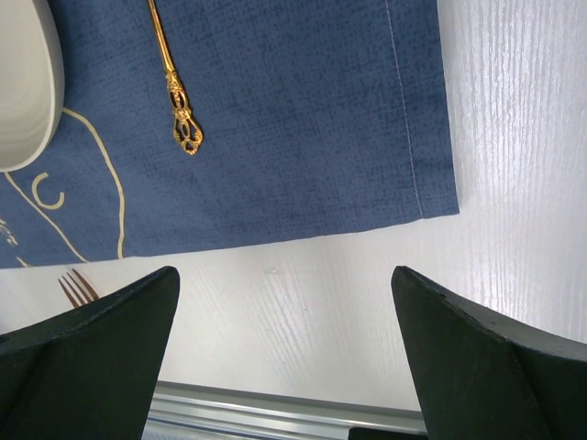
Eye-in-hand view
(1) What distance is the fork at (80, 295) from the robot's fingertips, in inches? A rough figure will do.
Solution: 13
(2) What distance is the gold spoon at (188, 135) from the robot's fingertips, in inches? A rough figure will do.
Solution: 5
